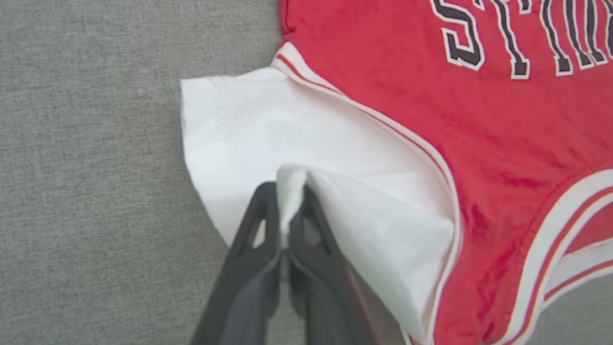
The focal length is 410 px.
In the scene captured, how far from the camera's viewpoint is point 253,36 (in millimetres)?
193

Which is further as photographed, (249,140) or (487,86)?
(487,86)

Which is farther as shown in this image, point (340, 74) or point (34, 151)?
point (340, 74)

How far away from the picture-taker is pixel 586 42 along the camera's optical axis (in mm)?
259

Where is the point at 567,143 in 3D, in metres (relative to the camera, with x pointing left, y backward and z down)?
(-0.144, -0.238, -0.016)

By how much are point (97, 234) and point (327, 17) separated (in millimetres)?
146

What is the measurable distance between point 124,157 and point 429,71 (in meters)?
0.155

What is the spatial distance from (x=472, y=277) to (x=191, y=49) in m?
0.172

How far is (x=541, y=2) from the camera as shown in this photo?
0.250m

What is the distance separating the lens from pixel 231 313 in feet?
0.221

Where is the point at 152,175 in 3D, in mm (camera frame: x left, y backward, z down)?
(65, -168, 1)

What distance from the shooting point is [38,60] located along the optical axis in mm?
159

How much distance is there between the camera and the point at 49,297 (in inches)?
5.87

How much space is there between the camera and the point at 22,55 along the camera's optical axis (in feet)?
0.517

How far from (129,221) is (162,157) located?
0.030m

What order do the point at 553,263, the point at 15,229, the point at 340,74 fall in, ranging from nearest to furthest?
1. the point at 15,229
2. the point at 340,74
3. the point at 553,263

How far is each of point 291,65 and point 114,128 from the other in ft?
0.270

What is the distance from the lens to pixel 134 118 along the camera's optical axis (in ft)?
0.553

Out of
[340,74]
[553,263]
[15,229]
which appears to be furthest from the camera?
[553,263]

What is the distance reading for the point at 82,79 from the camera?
164 mm

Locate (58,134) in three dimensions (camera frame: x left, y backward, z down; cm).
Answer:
(10.1, -15.8, -1.6)

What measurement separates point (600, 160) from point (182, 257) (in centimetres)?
23.4
